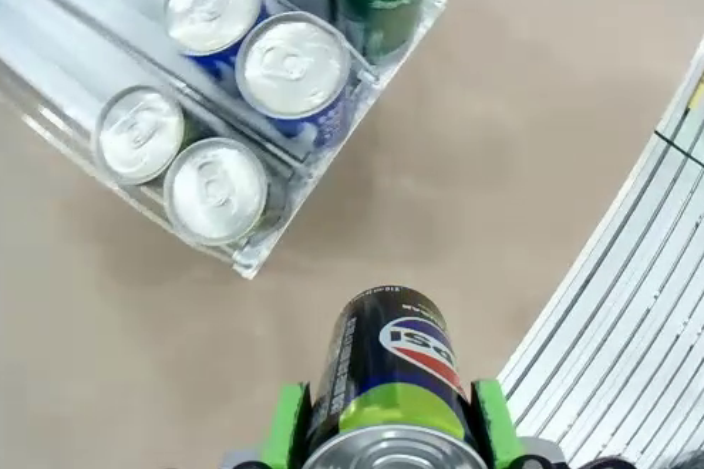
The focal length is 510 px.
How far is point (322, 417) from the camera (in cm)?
12.5
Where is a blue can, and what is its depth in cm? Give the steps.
Pixel: (295, 58)
Endpoints: (236, 80), (349, 80)
Span in pixels = 349 - 236 = 113 px
Real span ≈ 5.2 cm
Depth = focal length × real span / span in pixels = 510 × 5.2 / 113 = 23.5 cm
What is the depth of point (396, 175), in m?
0.372
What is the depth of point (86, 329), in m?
0.357
